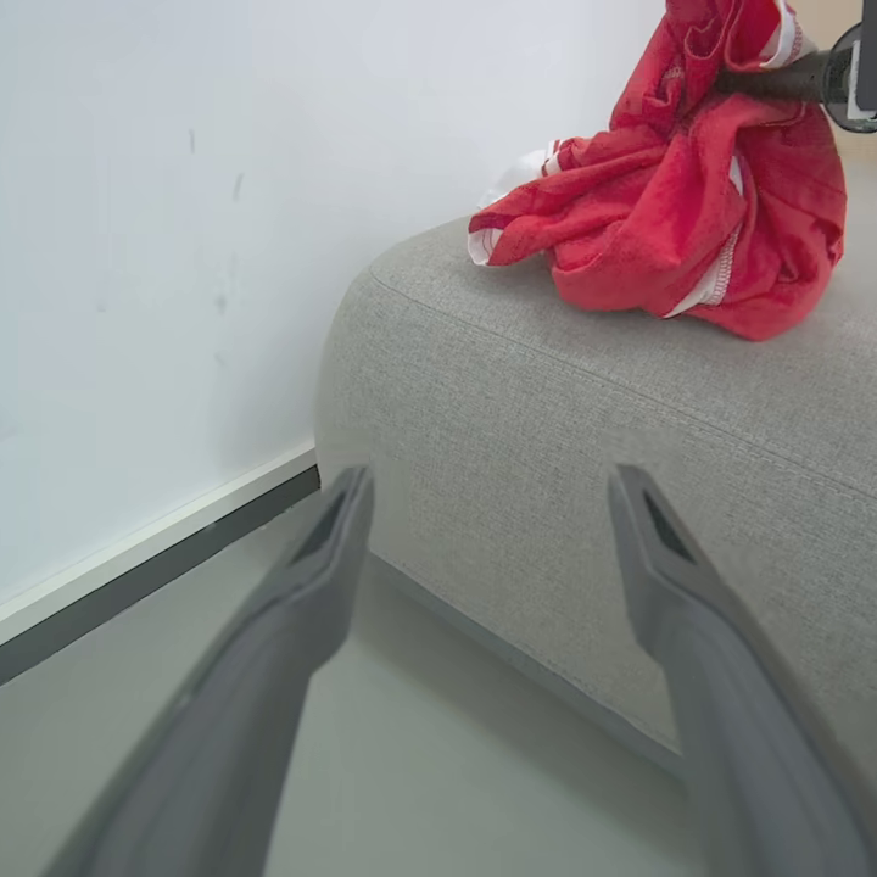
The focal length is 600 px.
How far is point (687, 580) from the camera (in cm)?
9.4
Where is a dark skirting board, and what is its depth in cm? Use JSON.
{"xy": [11, 658], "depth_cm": 44.9}
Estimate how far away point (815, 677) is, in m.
0.292
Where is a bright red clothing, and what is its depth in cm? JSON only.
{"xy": [694, 219], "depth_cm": 30.2}
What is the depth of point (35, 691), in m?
0.443
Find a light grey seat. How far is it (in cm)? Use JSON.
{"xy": [802, 428], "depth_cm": 30.3}
